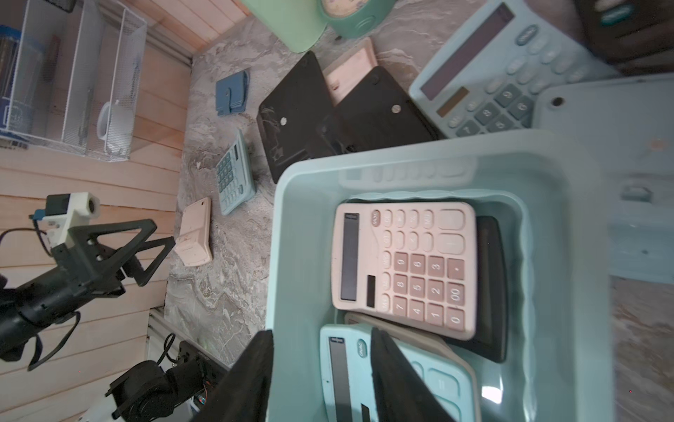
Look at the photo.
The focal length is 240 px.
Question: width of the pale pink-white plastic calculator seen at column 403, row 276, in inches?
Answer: 5.8 inches

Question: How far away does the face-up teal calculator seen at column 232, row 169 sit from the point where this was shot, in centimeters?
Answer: 49.9 centimeters

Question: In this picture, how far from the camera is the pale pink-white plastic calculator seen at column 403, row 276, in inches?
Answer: 9.8 inches

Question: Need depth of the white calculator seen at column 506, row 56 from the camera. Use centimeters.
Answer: 23.4 centimeters

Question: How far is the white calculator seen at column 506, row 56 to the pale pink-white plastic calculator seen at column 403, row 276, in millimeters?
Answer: 230 millimeters

